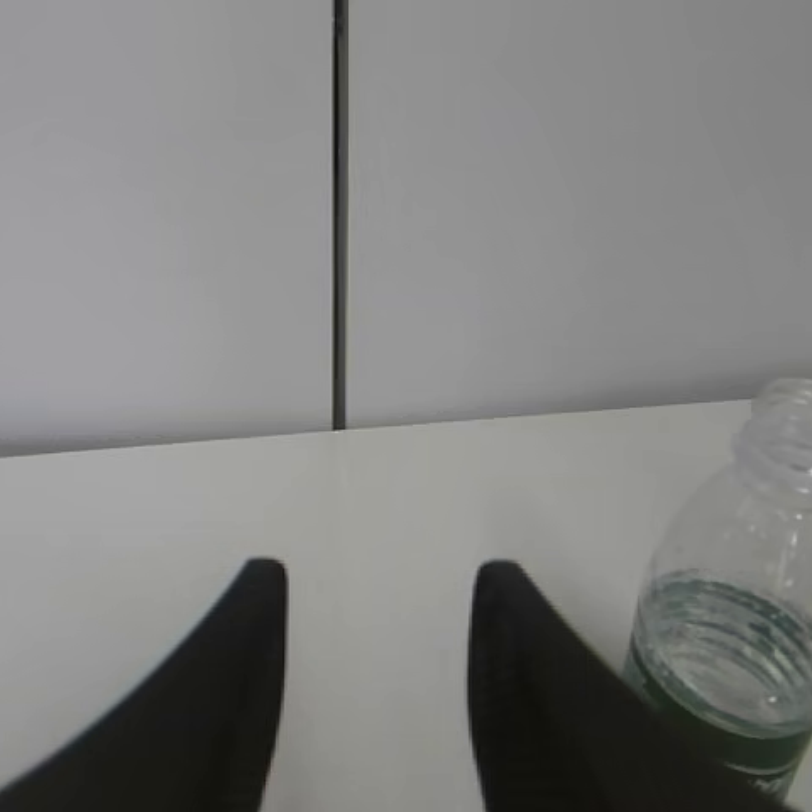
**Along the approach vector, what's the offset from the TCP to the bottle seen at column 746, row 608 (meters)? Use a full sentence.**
Only counting the approach direction, the bottle seen at column 746, row 608 is forward of the fingertip plane by 0.10 meters.

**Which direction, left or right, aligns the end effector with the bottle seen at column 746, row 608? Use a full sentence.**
Aligning the TCP with the bottle seen at column 746, row 608 requires a shift to the right.

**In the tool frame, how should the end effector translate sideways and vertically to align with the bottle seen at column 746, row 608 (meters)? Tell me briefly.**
Shift 0.10 meters to the right and 0.07 meters down.

